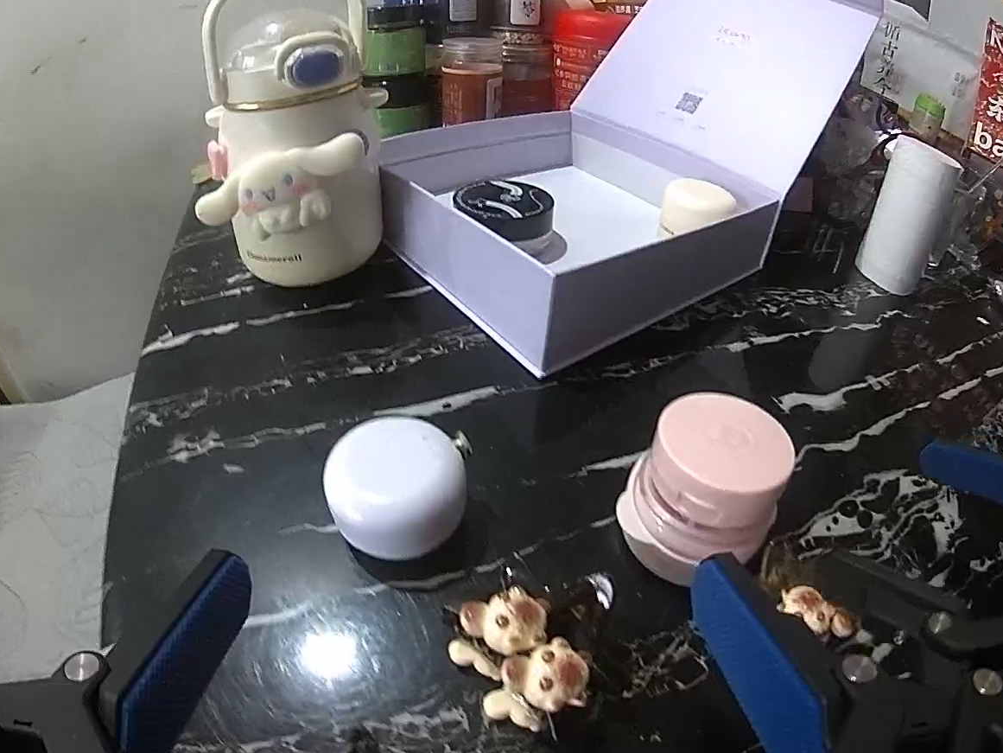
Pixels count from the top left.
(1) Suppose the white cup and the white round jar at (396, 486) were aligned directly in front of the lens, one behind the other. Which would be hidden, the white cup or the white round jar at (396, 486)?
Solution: The white cup.
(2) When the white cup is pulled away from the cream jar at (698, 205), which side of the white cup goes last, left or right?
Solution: Left.
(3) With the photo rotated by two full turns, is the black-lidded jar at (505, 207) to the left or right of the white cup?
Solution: Left.
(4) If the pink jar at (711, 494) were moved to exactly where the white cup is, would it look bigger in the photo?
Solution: No.
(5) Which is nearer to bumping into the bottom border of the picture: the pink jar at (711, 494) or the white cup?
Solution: The pink jar.
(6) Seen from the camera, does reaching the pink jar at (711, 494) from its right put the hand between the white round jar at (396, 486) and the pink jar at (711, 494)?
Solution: No.
